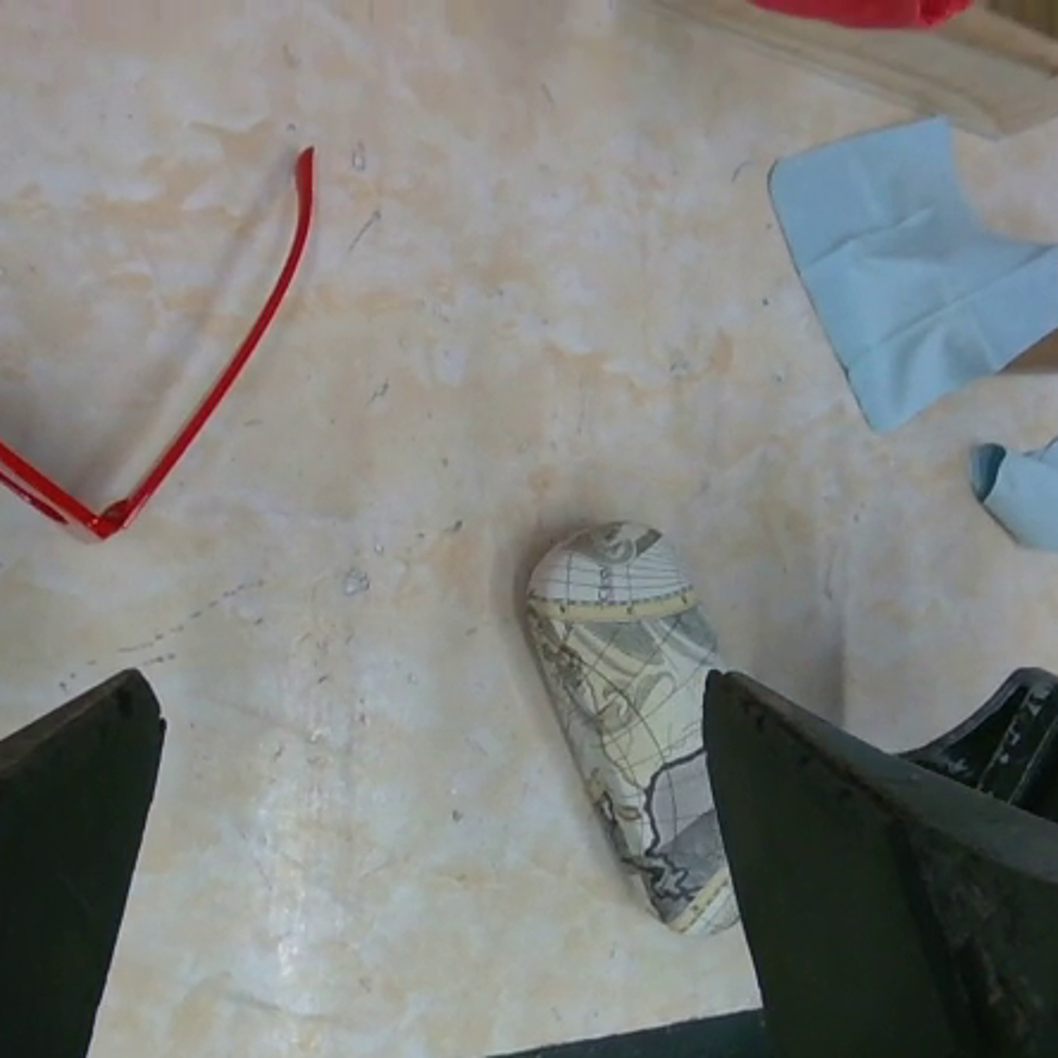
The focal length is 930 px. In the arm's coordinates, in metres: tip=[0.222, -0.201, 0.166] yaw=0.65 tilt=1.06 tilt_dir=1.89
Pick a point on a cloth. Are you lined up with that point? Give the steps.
Cloth: at (928, 299)
Spot straight below the gripper: (189, 680)
Offset right in the picture ≈ 0.332 m
Offset up in the picture ≈ 0.172 m
Picture right, in the arm's axes = (cos(yaw), sin(yaw)) = (cos(0.65), sin(0.65)) = (0.796, 0.605)
Picture up, in the arm's axes = (-sin(yaw), cos(yaw)) = (-0.605, 0.796)
Move = offset right × picture right + offset up × picture up = 0.332 × (0.796, 0.605) + 0.172 × (-0.605, 0.796) = (0.160, 0.338) m
Goal = tip + move = (0.222, -0.201) + (0.160, 0.338) = (0.382, 0.137) m
Length of the move = √(0.160² + 0.338²) = 0.374 m
Lined up (within 0.02 m)? 0.374 ≥ 0.02, so no
